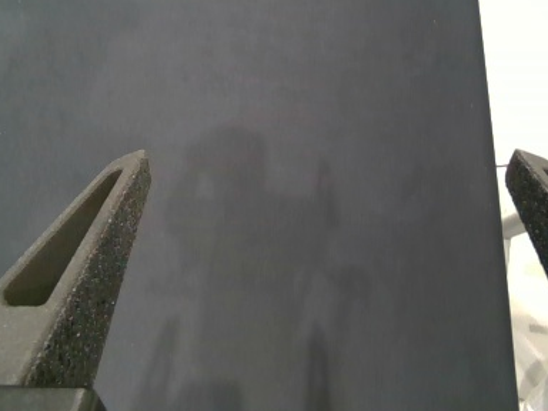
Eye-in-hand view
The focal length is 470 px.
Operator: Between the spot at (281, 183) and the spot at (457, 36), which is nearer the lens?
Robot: spot at (281, 183)
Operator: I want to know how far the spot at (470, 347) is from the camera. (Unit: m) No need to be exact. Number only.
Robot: 0.36
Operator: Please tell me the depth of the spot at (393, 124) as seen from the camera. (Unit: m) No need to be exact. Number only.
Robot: 0.40
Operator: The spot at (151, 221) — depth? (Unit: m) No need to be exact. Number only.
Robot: 0.34
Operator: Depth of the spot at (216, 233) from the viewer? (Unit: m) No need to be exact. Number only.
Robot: 0.35
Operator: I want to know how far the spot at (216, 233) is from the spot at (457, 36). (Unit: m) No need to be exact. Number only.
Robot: 0.31
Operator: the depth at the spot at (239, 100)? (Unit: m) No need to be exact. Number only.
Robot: 0.39
